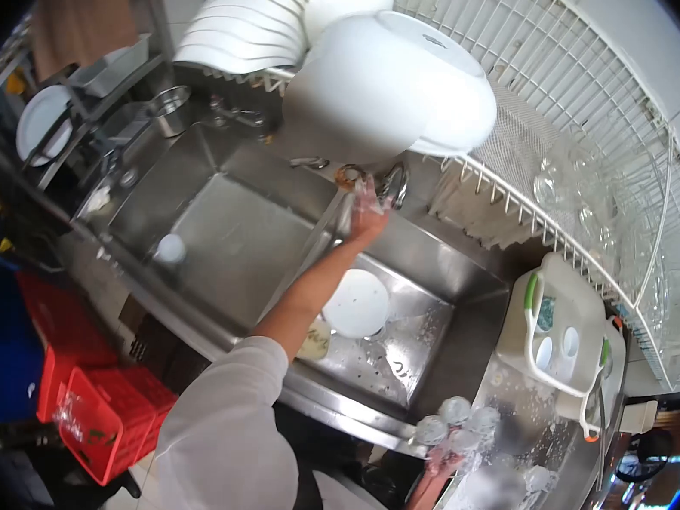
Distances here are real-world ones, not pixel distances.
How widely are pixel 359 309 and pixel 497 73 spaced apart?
89.2 centimetres

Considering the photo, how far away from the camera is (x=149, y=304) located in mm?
571

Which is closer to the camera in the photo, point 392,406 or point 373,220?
point 373,220

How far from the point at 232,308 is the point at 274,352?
71.4 cm

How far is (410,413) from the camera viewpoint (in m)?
0.890

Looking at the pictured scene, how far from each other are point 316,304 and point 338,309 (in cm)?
56.6

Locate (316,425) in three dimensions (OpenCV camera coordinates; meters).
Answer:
(-0.056, 0.388, 0.510)

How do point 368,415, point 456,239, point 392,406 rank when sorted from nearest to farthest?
point 368,415 → point 456,239 → point 392,406

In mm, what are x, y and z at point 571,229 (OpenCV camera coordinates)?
(359, -43, 291)

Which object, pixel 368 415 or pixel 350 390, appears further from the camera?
pixel 350 390

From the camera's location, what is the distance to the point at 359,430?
520 mm

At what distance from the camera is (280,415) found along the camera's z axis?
0.510 metres

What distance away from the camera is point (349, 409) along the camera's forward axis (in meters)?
0.566

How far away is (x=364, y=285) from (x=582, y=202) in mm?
801

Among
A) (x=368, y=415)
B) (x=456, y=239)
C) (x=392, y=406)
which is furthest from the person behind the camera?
(x=392, y=406)

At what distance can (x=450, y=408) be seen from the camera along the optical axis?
418 millimetres

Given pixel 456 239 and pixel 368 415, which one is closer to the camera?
pixel 368 415

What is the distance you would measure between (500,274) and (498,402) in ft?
1.365

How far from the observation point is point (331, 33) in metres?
0.180

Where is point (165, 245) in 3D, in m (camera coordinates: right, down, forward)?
(-0.712, -0.044, 0.910)

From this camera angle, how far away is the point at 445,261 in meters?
1.090

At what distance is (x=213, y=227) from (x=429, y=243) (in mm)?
896

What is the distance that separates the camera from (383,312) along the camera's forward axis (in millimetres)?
1020
